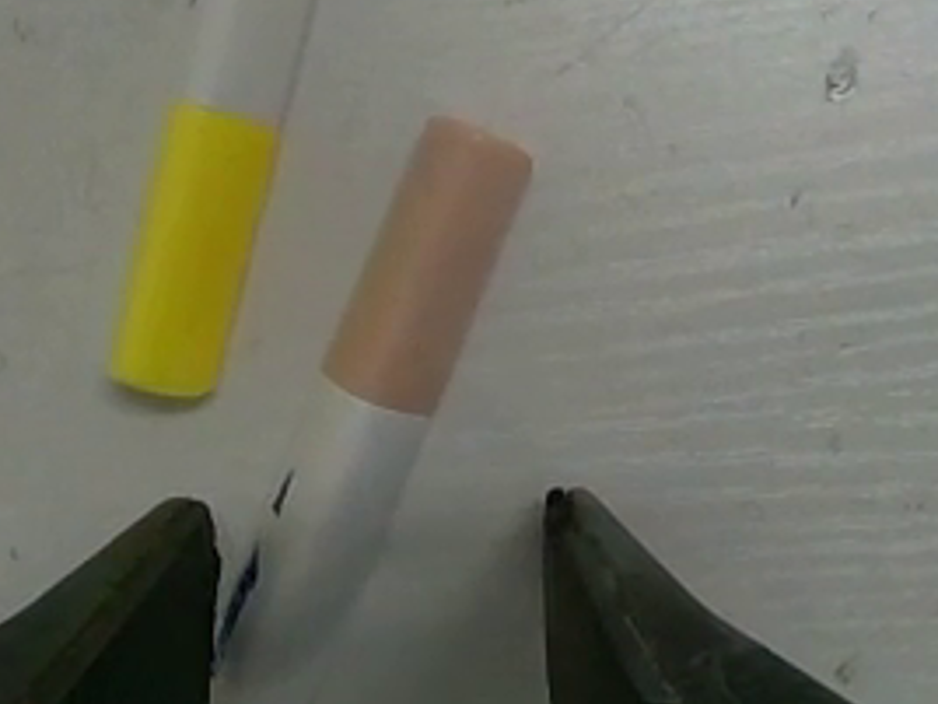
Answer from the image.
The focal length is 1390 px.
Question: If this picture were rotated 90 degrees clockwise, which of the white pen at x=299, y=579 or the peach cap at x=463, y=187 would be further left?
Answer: The white pen

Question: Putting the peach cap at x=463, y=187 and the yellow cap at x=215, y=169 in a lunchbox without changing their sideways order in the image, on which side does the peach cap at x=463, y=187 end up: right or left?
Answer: Right

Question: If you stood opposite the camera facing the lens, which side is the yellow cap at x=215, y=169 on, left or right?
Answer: Right

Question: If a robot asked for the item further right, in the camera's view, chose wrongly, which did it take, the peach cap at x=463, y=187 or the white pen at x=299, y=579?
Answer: The white pen

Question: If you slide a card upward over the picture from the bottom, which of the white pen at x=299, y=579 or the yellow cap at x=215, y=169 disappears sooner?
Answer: The white pen

